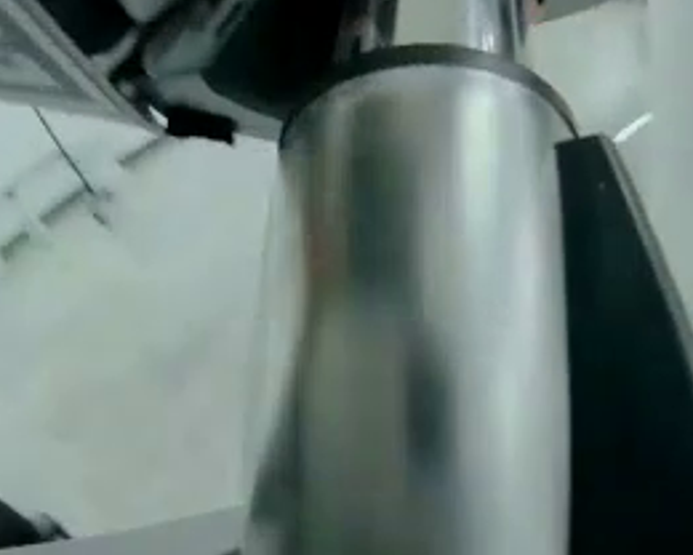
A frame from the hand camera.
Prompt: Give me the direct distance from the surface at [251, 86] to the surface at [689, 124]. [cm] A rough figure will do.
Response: ~47 centimeters

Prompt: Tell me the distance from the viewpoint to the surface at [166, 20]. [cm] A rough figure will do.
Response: ~11 centimeters

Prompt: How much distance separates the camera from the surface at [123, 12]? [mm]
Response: ~91 millimeters

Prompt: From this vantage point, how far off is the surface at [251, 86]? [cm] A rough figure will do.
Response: ~11 centimeters

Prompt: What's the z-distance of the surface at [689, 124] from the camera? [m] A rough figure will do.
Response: ~0.33 meters

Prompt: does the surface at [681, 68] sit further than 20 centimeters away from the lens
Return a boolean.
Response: True

